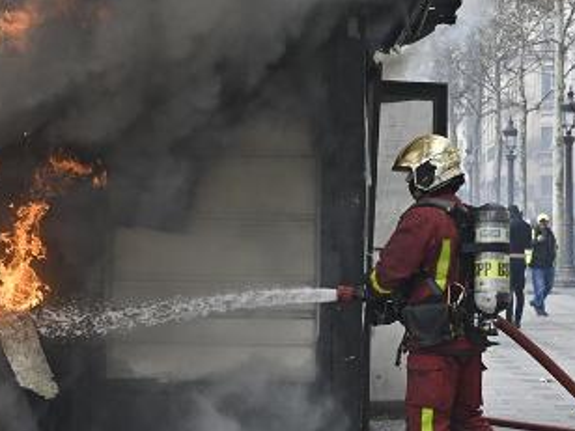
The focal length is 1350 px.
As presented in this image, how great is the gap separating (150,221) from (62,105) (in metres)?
0.74

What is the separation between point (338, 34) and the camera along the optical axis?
21.4 feet

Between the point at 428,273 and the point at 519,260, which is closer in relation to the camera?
the point at 428,273

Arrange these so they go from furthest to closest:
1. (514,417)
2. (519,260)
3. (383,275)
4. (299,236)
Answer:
(519,260), (514,417), (299,236), (383,275)

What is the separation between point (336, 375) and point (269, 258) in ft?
2.21

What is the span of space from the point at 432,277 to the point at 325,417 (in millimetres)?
1158

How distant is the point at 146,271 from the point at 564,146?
79.3ft

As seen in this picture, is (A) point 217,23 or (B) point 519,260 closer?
(A) point 217,23

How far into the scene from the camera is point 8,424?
6244mm

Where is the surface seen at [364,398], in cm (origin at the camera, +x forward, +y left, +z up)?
(700, -39, -94)

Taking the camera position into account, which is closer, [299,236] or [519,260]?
[299,236]

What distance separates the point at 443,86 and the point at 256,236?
2.15 meters

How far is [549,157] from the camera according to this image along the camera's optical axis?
74.7 metres

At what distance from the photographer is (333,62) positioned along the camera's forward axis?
6.57 meters

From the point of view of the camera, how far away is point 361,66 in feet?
21.4

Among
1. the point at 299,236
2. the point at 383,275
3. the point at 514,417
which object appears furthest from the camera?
the point at 514,417

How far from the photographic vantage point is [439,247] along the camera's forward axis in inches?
226

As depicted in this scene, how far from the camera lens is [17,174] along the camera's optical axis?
637cm

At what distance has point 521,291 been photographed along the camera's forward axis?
1646 centimetres

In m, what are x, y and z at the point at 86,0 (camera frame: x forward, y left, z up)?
(6.19, 0.93, 1.00)

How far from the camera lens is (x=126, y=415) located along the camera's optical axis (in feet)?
21.5

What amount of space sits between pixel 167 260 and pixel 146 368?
1.79 ft

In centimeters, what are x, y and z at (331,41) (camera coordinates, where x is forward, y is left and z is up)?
(656, -21, 84)
